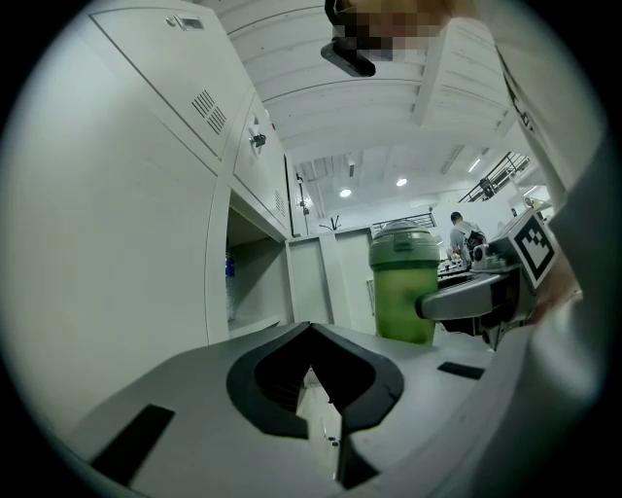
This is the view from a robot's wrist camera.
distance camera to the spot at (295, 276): 40.3 centimeters.
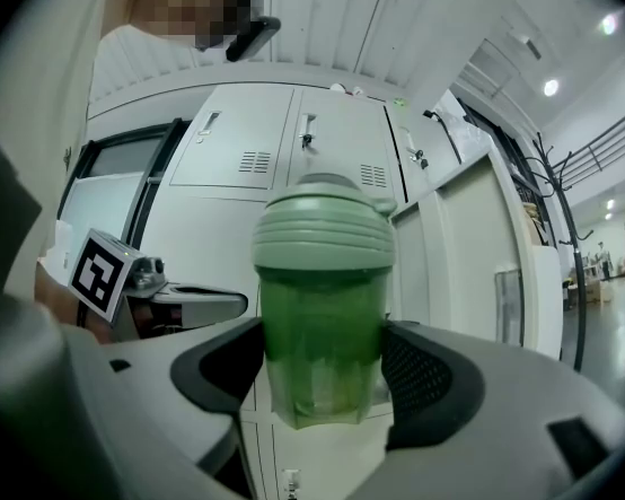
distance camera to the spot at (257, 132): 37.7 centimeters.
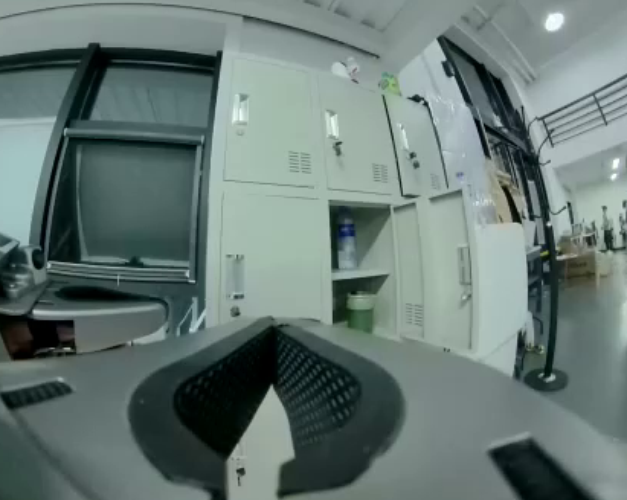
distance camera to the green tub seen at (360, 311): 71.1 centimeters.
